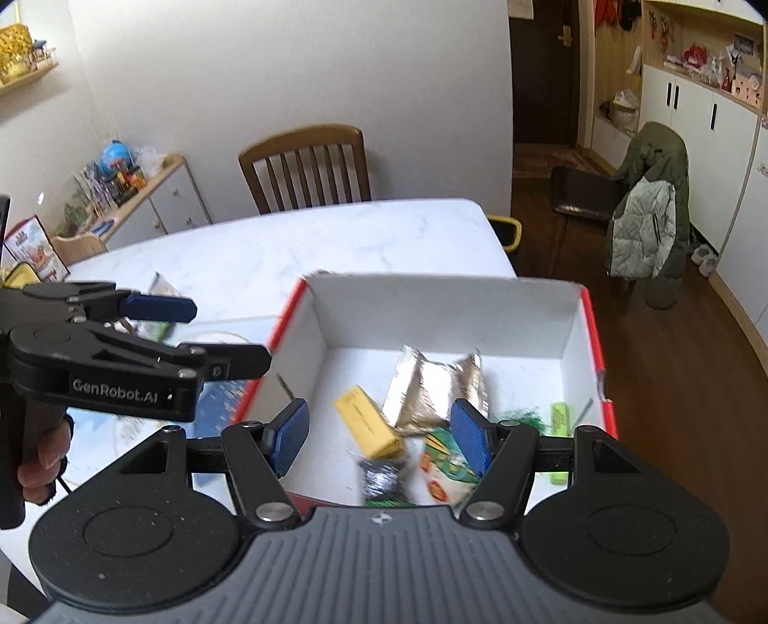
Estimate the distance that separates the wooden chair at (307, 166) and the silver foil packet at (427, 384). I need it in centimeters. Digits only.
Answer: 109.4
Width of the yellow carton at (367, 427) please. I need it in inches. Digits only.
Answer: 1.3
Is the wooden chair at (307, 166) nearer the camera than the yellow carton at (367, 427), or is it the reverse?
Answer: yellow carton
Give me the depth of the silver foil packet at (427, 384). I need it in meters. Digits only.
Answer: 0.336
